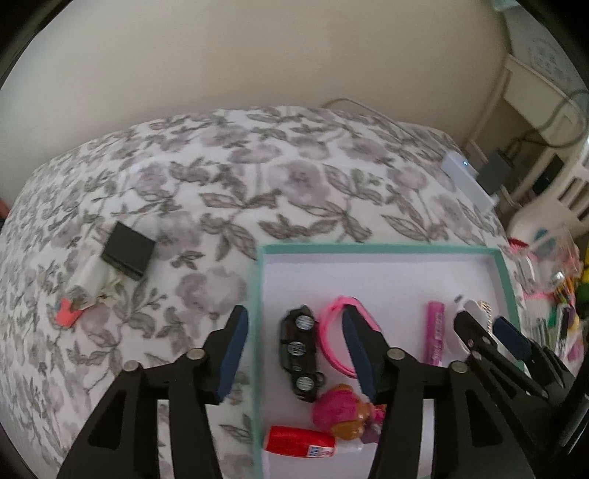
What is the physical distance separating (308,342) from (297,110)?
1.243ft

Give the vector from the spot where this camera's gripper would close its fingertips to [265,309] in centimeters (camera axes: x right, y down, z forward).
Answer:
(-2.4, 1.4, 6.2)

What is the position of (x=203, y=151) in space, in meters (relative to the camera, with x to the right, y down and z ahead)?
(-0.133, -0.149, 0.290)

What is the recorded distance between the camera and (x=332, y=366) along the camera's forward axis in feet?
0.511

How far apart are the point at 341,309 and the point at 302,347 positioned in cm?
5.8

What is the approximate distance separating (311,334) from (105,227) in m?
0.287

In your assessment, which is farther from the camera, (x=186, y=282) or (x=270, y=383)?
(x=186, y=282)

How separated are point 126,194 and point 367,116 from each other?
43.1cm

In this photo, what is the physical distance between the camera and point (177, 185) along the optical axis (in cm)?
25.9

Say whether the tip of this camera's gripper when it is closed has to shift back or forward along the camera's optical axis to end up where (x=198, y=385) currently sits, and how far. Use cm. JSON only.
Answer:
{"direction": "back", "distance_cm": 6.9}

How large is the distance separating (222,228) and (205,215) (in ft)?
0.079

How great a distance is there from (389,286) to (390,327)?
1.59 inches

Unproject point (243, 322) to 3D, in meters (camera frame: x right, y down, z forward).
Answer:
(-0.024, 0.033, 0.103)

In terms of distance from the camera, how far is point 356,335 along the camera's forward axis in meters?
0.088

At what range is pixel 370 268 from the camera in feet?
0.698

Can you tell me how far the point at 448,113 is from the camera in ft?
1.160

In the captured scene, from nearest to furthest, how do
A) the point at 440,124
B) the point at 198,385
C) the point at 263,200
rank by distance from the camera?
the point at 198,385 → the point at 263,200 → the point at 440,124

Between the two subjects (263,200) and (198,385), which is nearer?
(198,385)

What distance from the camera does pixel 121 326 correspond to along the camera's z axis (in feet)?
0.571

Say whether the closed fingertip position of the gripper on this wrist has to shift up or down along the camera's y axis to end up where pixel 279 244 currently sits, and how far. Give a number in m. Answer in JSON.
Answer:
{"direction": "up", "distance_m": 0.042}

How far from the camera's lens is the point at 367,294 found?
201mm

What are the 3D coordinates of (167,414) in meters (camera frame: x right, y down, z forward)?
(-0.113, 0.145, 0.141)

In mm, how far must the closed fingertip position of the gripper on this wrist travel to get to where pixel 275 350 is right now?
66

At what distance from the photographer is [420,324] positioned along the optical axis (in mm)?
187

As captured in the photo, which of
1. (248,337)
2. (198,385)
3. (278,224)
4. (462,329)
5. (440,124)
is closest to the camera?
(198,385)

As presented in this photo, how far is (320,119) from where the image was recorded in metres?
0.340

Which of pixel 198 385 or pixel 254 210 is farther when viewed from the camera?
pixel 254 210
